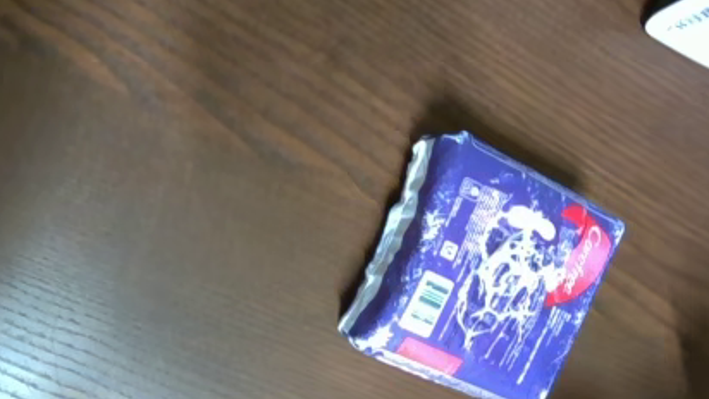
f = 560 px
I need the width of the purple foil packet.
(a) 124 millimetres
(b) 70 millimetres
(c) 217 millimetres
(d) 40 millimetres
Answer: a
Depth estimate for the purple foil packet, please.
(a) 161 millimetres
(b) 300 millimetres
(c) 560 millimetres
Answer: b
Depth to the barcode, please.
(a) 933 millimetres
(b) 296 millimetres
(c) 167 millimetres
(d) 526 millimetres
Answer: b
